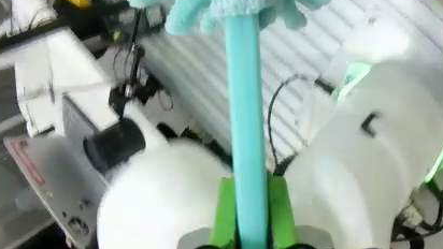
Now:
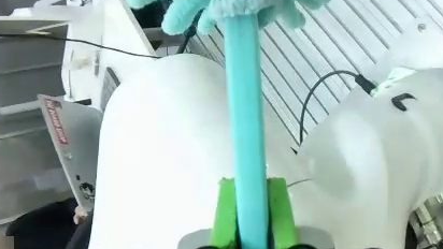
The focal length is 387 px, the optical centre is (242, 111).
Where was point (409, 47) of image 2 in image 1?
[362, 42]
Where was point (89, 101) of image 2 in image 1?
[53, 128]
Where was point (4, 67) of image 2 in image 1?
out of view
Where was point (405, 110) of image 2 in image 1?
[372, 130]
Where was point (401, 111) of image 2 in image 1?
[368, 133]
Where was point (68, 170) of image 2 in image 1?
[52, 208]
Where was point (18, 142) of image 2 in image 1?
out of view
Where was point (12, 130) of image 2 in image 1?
out of view
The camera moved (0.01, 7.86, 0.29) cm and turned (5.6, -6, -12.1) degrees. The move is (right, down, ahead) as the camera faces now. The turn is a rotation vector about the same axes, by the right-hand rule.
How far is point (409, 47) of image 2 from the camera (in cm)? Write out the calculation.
Same point in image 1: (362, 42)
Lens distortion: too large to triangulate
Depth ≈ 46.8 cm
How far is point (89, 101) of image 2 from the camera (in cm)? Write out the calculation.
Same point in image 1: (53, 128)
Lens distortion: too large to triangulate
Depth ≈ 112.5 cm
